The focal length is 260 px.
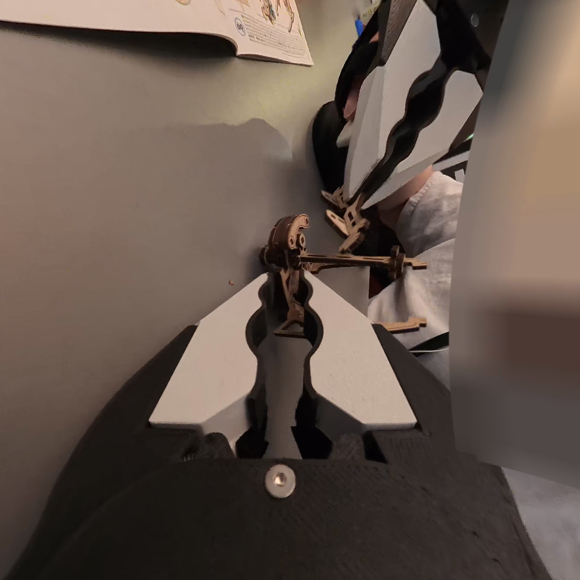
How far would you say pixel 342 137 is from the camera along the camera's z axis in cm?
18.0

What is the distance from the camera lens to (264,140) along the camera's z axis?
0.607ft

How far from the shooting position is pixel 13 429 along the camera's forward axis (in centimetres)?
6.6

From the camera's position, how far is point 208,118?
14.0 cm

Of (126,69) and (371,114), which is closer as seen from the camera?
(126,69)

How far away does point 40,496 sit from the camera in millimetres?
68

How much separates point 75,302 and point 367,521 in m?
0.09

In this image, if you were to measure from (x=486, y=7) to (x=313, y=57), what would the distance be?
18.8 centimetres

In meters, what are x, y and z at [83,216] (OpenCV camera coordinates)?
(-0.066, -0.024, 0.086)

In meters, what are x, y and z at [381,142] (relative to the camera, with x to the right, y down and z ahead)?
(0.048, -0.076, 0.139)

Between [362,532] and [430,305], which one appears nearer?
[362,532]

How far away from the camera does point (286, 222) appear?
0.14 metres

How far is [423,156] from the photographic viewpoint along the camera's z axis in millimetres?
149

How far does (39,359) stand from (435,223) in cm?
43.8

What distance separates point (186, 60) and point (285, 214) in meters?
0.10

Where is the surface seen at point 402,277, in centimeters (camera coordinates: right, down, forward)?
(16.9, -1.8, 39.4)

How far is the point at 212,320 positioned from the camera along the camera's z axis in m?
0.10

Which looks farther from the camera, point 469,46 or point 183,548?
point 469,46

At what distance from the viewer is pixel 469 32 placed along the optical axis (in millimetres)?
148

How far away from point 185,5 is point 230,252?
109 millimetres

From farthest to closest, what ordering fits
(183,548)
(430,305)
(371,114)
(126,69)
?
(430,305), (371,114), (126,69), (183,548)

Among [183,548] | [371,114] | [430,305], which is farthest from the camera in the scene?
[430,305]

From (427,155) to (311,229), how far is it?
104 mm
